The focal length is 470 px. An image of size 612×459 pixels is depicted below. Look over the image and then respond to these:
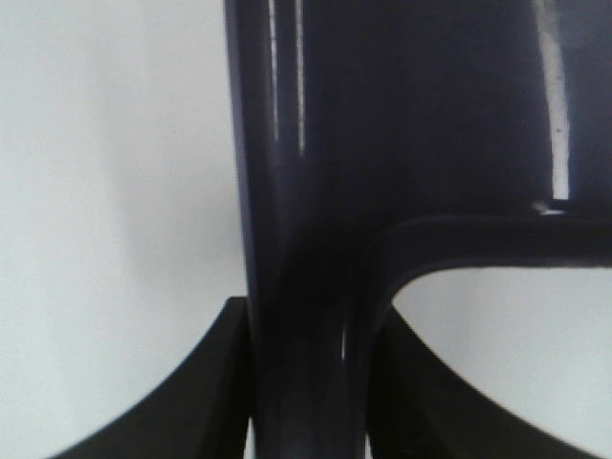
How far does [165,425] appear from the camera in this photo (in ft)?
0.224

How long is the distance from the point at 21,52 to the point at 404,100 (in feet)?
0.464

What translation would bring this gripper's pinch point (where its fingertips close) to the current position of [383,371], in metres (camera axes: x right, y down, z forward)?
(0.015, -0.001, -0.030)

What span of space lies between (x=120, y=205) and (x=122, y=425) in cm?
12.6

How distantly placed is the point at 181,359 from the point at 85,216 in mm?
68

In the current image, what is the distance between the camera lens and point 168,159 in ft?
0.581

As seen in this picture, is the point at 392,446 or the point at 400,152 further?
the point at 400,152

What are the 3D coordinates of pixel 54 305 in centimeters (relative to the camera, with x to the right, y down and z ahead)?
(-10.0, 3.9, 19.2)

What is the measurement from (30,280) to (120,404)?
63 millimetres

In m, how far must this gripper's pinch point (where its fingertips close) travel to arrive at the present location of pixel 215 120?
0.089

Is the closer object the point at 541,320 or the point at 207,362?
the point at 207,362

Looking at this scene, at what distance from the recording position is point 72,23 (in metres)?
0.168

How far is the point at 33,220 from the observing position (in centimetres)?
18.5

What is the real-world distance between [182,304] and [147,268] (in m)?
0.020

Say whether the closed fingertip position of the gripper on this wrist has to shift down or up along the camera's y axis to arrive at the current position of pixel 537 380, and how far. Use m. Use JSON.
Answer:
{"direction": "down", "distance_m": 0.036}

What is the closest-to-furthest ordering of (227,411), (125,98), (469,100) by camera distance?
(227,411) < (469,100) < (125,98)

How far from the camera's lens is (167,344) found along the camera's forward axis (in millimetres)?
192

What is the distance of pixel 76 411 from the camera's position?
0.201 meters

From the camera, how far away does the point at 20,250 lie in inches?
7.38

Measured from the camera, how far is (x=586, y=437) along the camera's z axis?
0.625ft

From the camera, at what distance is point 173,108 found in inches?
6.81

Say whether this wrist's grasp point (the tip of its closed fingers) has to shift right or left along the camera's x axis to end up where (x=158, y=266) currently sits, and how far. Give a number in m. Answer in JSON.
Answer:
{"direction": "left", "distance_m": 0.057}

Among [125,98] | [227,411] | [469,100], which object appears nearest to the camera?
[227,411]

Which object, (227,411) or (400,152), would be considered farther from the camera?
(400,152)

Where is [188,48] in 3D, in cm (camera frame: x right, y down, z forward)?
(-4.1, -5.7, 16.8)

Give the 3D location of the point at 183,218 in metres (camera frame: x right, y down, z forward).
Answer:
(-0.047, 0.004, 0.181)

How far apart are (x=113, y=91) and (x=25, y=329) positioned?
10.4cm
